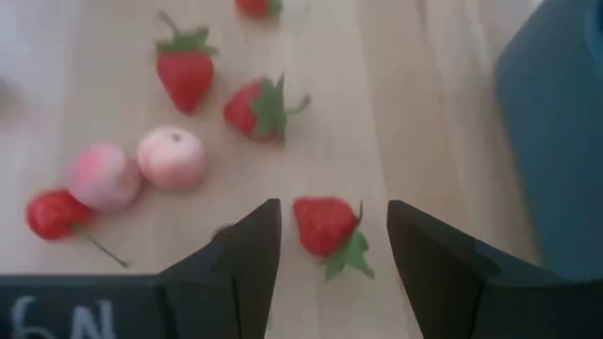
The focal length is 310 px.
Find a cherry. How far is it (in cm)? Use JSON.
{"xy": [50, 212], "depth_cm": 14.5}
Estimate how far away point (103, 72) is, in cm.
18.8
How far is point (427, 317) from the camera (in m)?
0.080
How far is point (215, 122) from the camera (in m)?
0.187
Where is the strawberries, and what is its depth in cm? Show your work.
Location: (185, 70)
Opposite edges: (180, 110), (188, 31)
Size in pixels = sqrt((188 - 180)**2 + (110 - 31)**2) = 79 px
True size ~ 4.4 cm
Depth = focal length * true size / size in pixels = 310 * 4.4 / 79 = 17.3 cm
